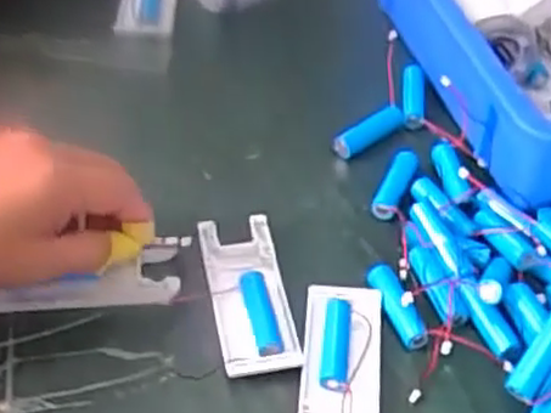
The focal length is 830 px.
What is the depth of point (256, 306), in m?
0.435
